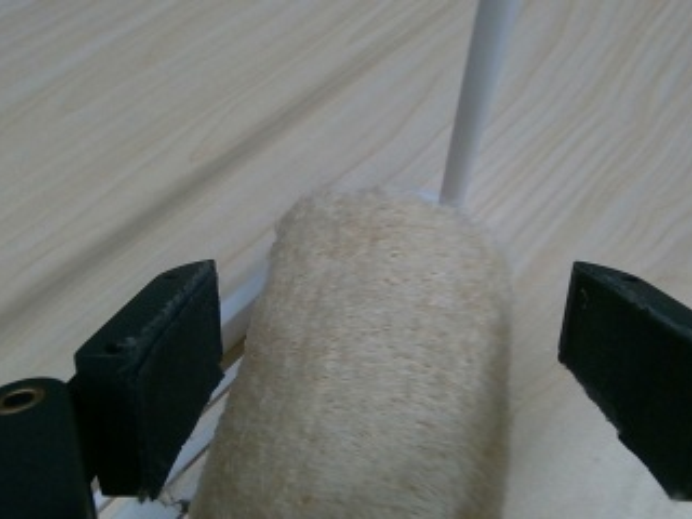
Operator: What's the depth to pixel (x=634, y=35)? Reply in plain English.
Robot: 0.225 m.
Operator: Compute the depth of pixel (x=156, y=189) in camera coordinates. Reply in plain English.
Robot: It's 0.189 m away.
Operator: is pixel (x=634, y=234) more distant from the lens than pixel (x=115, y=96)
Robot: no
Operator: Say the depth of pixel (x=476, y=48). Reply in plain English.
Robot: About 0.100 m.
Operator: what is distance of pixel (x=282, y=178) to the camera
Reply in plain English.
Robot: Its depth is about 0.190 m.
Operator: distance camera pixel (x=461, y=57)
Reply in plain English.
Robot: 0.222 m from the camera.
